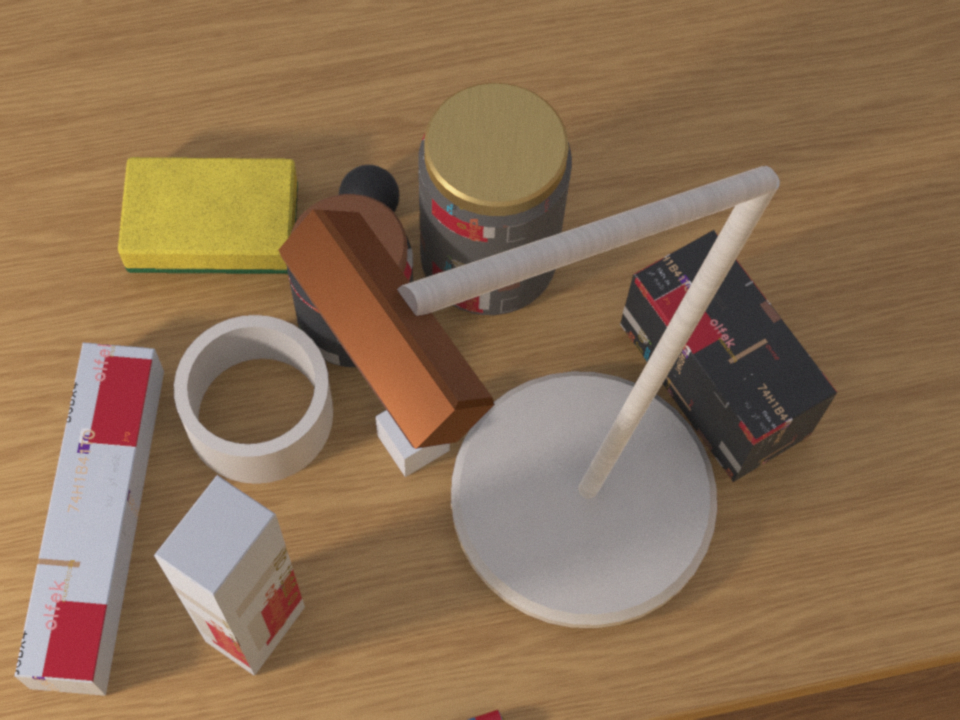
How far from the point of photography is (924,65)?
1070 mm

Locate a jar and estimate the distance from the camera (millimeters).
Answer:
(491,185), 858 millimeters

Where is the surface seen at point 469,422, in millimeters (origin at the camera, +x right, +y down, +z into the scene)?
(-4, 21, 524)

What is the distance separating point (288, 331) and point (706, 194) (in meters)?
0.373

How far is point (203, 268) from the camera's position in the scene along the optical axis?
0.983 meters

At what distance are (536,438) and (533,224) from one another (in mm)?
137

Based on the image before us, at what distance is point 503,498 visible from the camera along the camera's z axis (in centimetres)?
91.5

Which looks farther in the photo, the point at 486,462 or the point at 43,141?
the point at 43,141

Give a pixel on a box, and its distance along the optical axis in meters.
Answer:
[91, 521], 0.883 meters

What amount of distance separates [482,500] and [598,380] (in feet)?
0.351

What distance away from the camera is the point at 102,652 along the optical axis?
2.830 ft

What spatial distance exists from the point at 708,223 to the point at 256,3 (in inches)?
13.95

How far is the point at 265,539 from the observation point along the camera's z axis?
74.8cm

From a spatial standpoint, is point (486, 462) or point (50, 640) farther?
point (486, 462)

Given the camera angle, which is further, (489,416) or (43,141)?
(43,141)

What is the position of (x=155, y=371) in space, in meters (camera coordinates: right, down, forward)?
(-0.199, 0.007, 0.937)

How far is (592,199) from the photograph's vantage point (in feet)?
3.346

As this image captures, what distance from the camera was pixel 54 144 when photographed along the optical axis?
3.366 ft

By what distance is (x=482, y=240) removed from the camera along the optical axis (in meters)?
0.885
